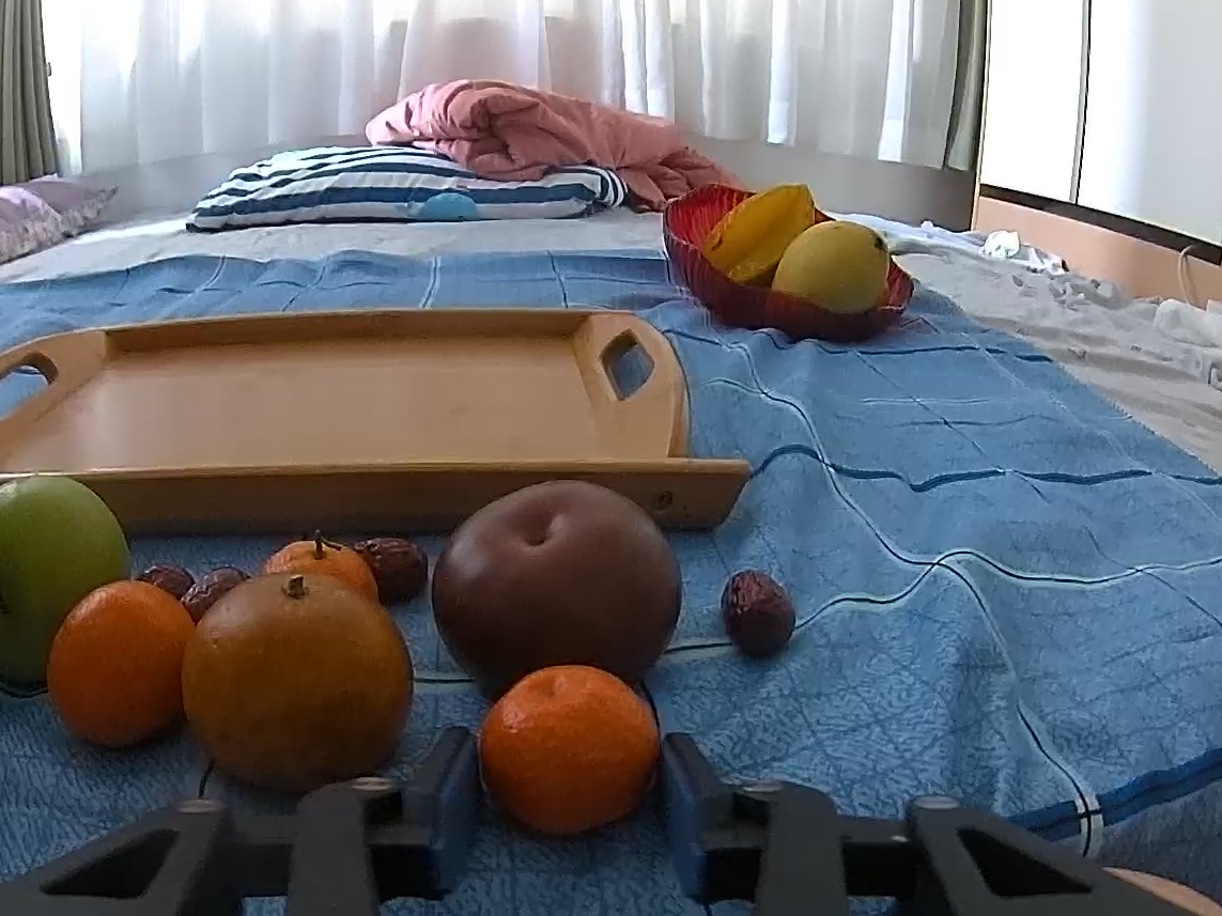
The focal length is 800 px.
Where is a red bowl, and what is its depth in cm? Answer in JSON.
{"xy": [741, 305], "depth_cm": 57.7}
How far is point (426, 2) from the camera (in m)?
1.45
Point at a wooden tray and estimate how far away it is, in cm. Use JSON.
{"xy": [391, 416], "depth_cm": 36.4}
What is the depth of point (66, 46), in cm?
132.5
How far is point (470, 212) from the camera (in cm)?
114.8
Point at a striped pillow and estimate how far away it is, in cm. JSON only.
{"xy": [373, 180], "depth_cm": 115.9}
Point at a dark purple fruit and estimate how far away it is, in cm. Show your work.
Pixel: (759, 619)
Edge pixels: (724, 621), (793, 604)
Span in pixels = √((793 - 724)² + (621 - 604)²) = 71 px
True span ≈ 2.0 cm
Distance from the camera = focal length × true span / span in pixels = 800 × 2.0 / 71 = 22.5 cm
